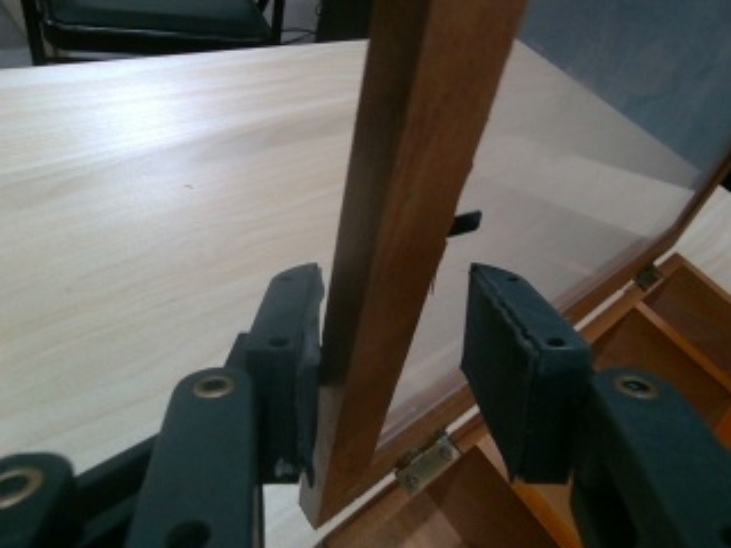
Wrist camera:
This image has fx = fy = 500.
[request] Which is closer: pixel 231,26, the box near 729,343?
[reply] The box near 729,343
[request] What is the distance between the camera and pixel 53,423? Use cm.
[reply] ~18.0 centimetres
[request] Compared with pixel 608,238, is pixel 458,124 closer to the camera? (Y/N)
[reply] Y
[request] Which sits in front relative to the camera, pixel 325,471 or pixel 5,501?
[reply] Pixel 5,501
